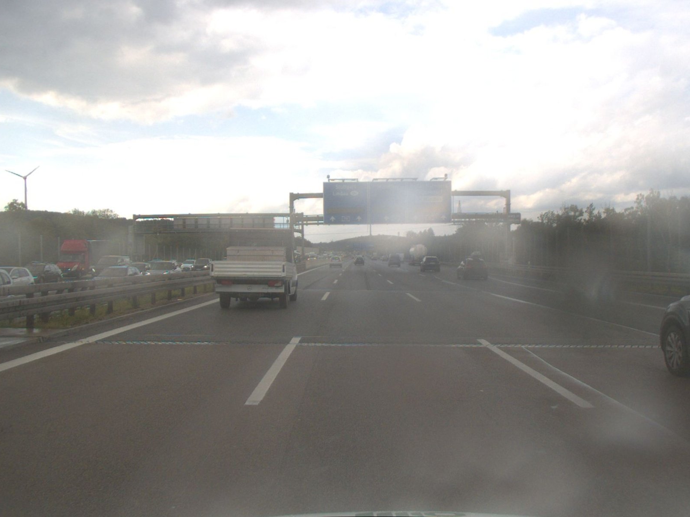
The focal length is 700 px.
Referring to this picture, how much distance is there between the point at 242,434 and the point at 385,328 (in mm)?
8605

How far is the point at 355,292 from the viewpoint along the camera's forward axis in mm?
28596

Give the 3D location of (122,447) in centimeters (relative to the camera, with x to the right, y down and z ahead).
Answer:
(-173, 140, 551)

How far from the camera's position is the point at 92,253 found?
205 ft

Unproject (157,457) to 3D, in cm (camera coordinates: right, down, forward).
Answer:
(-145, 147, 547)

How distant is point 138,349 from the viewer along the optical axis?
36.7ft

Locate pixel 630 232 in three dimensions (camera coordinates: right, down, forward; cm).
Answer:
(1809, -160, 4338)

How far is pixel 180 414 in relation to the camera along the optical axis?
665 cm

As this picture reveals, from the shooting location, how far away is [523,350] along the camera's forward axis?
1127cm

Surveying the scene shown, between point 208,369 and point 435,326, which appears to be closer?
point 208,369

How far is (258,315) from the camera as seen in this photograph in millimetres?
17877

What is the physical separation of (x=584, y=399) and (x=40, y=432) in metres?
5.27

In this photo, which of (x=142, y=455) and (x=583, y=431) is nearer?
(x=142, y=455)

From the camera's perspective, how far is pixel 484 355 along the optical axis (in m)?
10.7

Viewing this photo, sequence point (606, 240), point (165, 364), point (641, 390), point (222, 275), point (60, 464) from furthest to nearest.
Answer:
point (606, 240) > point (222, 275) > point (165, 364) > point (641, 390) > point (60, 464)

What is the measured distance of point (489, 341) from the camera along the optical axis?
12483mm

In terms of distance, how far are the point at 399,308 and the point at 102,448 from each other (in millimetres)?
14714

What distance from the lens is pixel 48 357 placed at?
10395 millimetres

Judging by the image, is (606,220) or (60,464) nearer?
(60,464)

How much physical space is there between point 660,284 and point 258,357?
31.4 metres

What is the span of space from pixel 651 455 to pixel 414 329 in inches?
349

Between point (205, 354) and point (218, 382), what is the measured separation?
8.74 feet

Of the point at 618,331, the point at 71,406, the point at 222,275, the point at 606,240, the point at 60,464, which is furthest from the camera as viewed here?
the point at 606,240
